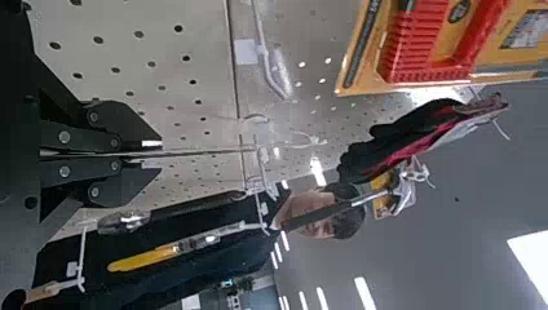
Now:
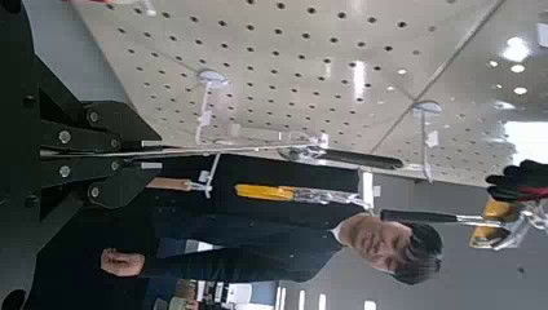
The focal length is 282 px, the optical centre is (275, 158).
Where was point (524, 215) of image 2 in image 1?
[402, 176]
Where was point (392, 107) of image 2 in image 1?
[222, 133]
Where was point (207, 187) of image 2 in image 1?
[79, 280]
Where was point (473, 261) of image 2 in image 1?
[421, 207]
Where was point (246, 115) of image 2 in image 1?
hidden
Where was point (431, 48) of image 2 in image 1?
[203, 73]
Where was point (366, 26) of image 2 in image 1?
[116, 76]
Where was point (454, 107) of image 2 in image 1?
[279, 112]
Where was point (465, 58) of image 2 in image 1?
[246, 71]
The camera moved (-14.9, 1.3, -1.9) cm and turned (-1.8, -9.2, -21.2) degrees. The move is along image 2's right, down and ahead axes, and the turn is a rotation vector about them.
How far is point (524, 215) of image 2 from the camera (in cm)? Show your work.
Match in image 1: (402, 176)
Lens distortion: small
Without the rotation = (402, 176) rotated by (1.8, 9.2, 21.2) degrees = (444, 226)
Shift in x = 444 - 524 = -80 px
Pixels from centre = 444 - 275 = 169 px
Depth = (focal length × move right - pixels from centre × move ahead) / shift = (282 × (-14.9) - 169 × (-1.9)) / (-80) = (-4201.8 - (-321.1)) / (-80) = -3880.7 / (-80) = 48.5 cm
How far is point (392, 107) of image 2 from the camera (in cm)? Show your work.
Match in image 1: (222, 133)
Lens distortion: small
Without the rotation = (222, 133) rotated by (1.8, 9.2, 21.2) degrees = (281, 116)
Shift in x = 281 - 392 = -111 px
Pixels from centre = 281 - 275 = 6 px
Depth = (focal length × move right - pixels from centre × move ahead) / shift = (282 × (-14.9) - 6 × (-1.9)) / (-111) = (-4201.8 - (-11.4)) / (-111) = -4190.4 / (-111) = 37.8 cm
